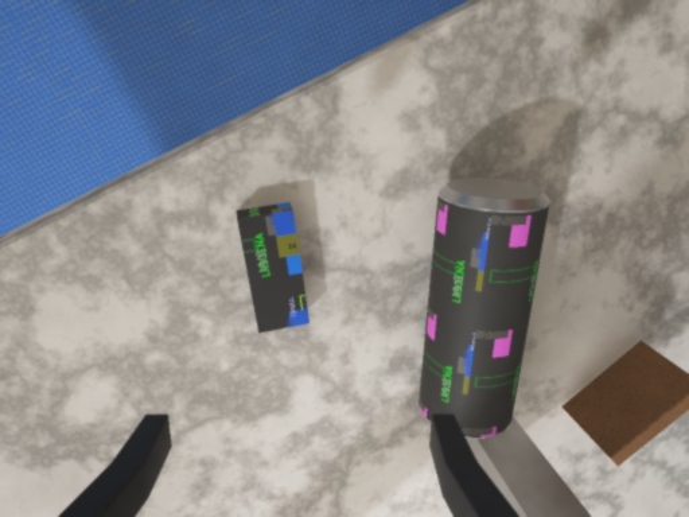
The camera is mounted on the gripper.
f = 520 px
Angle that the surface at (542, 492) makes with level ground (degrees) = 90
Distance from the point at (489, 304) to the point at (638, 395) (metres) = 0.150
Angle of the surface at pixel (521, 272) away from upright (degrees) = 76
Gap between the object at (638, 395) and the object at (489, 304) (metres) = 0.067
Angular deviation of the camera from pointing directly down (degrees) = 25
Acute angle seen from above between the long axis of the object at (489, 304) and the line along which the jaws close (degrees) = 89
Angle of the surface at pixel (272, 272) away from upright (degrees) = 90
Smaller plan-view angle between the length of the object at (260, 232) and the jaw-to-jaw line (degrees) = 83
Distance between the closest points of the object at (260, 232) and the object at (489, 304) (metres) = 0.063
